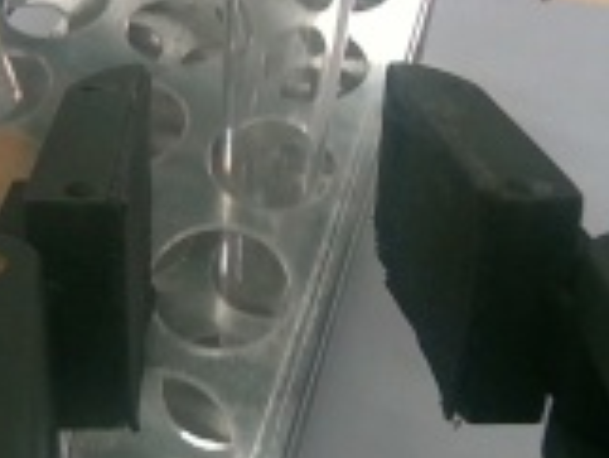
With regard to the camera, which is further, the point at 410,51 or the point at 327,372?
the point at 327,372

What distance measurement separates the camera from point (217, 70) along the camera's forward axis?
12.2cm

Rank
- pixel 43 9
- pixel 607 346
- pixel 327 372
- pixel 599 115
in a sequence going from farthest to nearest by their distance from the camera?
pixel 599 115 > pixel 327 372 > pixel 43 9 > pixel 607 346

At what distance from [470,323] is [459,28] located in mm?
197

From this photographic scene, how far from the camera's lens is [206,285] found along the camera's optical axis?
0.096 meters

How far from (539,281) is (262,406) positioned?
31 mm

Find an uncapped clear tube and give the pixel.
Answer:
[285,13]

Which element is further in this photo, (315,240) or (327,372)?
(327,372)

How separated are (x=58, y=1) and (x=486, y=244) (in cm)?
9.1

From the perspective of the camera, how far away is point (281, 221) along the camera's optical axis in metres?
0.102

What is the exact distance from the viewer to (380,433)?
0.181m

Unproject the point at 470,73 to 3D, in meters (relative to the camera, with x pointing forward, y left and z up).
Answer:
(0.251, -0.049, 0.047)

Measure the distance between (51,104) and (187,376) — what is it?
0.157ft

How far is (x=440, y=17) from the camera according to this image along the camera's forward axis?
0.265 meters

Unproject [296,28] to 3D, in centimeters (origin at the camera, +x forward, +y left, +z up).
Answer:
(9.3, 0.1, 2.3)

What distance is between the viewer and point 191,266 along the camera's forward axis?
0.097m

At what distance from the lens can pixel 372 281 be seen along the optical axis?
203 millimetres

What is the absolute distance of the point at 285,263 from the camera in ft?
0.325
